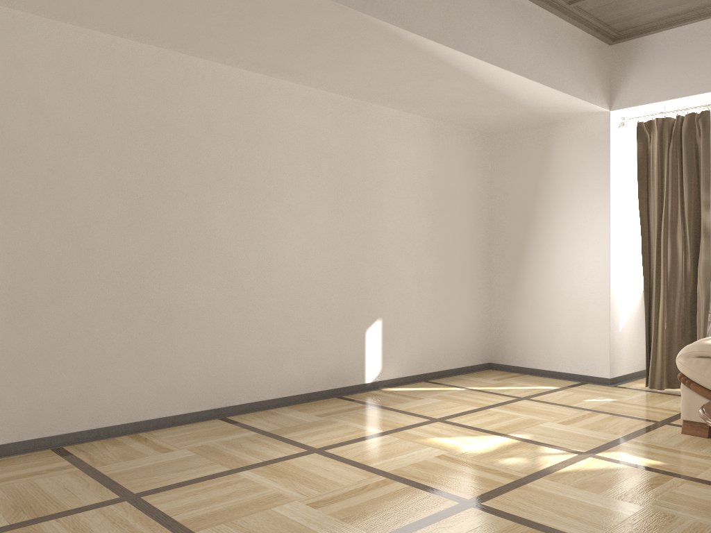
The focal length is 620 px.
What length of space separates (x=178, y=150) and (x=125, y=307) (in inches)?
39.6

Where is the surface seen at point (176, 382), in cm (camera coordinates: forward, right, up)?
(379, -110, -72)

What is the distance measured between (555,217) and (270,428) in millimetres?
3259

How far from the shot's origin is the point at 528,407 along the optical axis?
4.33 metres

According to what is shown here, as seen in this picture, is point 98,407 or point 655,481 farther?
point 98,407

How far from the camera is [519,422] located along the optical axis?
153 inches

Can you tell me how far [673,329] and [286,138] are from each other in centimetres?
338

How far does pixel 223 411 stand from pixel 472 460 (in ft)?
5.62

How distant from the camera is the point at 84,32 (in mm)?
3427

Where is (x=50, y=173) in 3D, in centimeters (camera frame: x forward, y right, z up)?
(330, -164, 50)

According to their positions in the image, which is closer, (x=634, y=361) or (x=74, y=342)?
(x=74, y=342)

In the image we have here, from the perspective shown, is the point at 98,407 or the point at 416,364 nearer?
the point at 98,407

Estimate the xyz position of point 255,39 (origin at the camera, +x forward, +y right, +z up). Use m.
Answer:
(3.60, -0.58, 1.32)

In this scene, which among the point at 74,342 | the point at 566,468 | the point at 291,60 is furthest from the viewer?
the point at 291,60

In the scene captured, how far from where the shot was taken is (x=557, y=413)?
412 centimetres

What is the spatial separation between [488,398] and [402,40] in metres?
2.62

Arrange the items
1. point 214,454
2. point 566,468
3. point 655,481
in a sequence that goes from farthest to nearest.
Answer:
point 214,454
point 566,468
point 655,481

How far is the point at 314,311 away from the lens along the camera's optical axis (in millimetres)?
4536

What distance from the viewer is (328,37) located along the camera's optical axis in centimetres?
356

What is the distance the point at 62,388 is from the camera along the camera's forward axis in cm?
334

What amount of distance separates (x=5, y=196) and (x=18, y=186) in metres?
0.08

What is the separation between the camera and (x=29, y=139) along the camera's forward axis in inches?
127

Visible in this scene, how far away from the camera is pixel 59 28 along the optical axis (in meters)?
3.34
